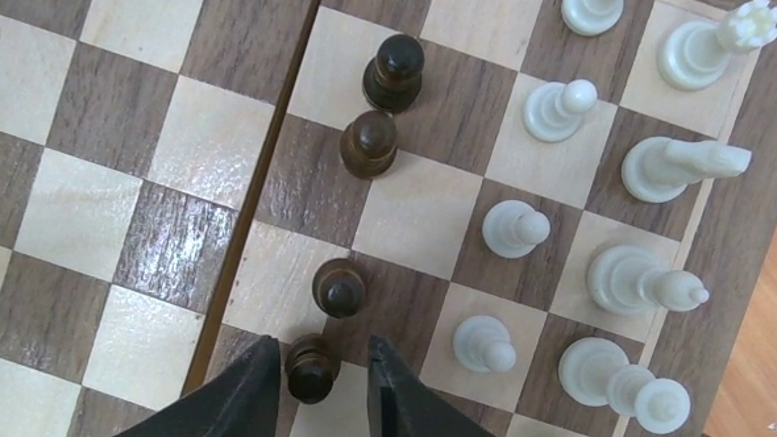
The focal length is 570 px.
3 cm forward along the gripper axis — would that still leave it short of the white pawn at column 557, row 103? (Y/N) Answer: Y.
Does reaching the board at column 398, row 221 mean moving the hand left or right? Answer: Right.
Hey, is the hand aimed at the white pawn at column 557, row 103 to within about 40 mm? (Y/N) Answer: N.
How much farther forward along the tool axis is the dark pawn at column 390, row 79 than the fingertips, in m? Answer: About 0.040 m.
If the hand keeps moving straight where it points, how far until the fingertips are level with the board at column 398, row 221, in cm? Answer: About 3.3 cm.
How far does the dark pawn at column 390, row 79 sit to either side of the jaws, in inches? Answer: 0.6 in to the right.
